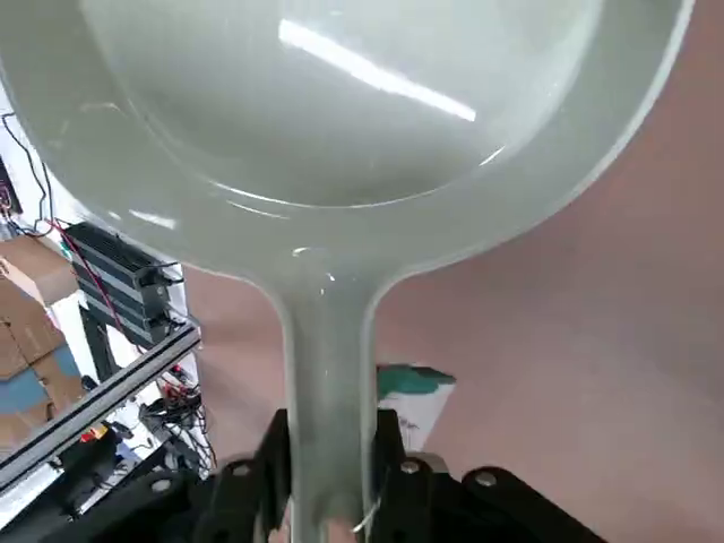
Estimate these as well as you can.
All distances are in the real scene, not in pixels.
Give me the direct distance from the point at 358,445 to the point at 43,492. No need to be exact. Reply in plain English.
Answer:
It's about 1355 mm.
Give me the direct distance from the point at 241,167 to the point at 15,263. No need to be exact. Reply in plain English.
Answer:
It's about 1231 mm.
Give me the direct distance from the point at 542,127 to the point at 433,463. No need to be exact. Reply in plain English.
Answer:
It's about 126 mm.
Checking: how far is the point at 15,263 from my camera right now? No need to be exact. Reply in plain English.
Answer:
It's 1093 mm away.
